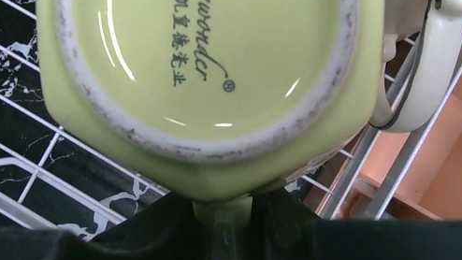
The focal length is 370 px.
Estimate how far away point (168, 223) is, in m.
0.082
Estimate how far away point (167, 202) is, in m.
0.097
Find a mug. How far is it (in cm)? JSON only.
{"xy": [209, 26], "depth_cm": 5.7}
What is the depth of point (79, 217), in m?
0.271
